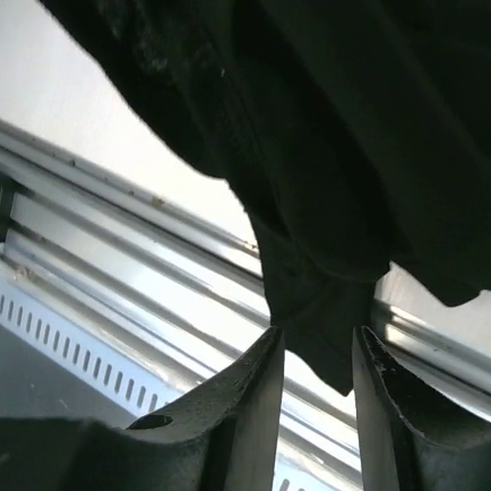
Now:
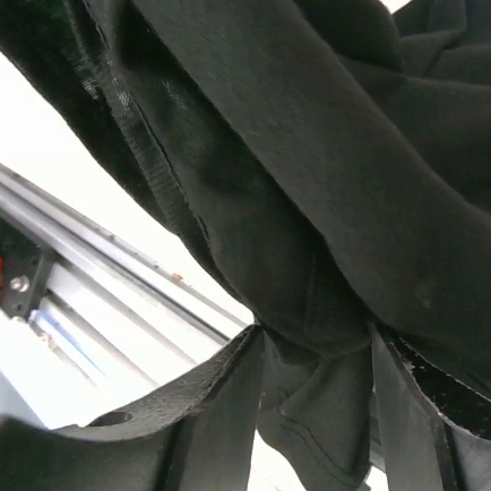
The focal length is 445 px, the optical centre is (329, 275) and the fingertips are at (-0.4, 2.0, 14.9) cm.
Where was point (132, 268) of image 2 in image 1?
[106, 194]
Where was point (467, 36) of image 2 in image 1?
out of view
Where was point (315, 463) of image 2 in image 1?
[327, 358]
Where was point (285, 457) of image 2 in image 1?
[300, 356]
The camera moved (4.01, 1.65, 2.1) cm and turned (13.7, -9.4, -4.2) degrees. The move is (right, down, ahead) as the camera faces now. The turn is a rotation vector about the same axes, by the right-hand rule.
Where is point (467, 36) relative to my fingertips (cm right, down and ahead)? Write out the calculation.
In image 1: out of view, so can't triangulate
Depth by eye ≈ 16.0 cm
Right of the camera ≈ 5.1 cm
Down from the camera ≈ -8.7 cm
Offset = (right, down, depth) − fingertips = (5.1, -8.7, 16.0) − (-0.4, 2.0, 14.9) = (5.5, -10.7, 1.1) cm
Between the fingers? no
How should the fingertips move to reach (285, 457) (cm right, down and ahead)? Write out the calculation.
In image 1: (300, 356)
Lens distortion: small
With the camera's turn undone = (300, 356) rotated by (-13.7, 9.4, 4.2) degrees = (364, 474)
Shift in x = 364 − 285 = 79 px
Pixels from centre = 364 − 329 = 35 px
Depth = (focal length × move right − pixels from centre × move ahead) ÷ shift = (445 × 4.01 − 35 × 2.1) ÷ 79 = (1784.45 − 73.5) ÷ 79 = 1710.95 ÷ 79 = 21.7 cm
Right of the camera = (x − centre x) × depth ÷ focal length = (285 − 329) × 21.7 ÷ 445 = -2.1 cm
Down from the camera = (y − centre y) × depth ÷ focal length = (457 − 275) × 21.7 ÷ 445 = 8.9 cm
Offset = (right, down, depth) − fingertips = (-2.1, 8.9, 21.7) − (-0.4, 2.0, 14.9) = (-1.7, 6.9, 6.8) cm
Between the fingers? no
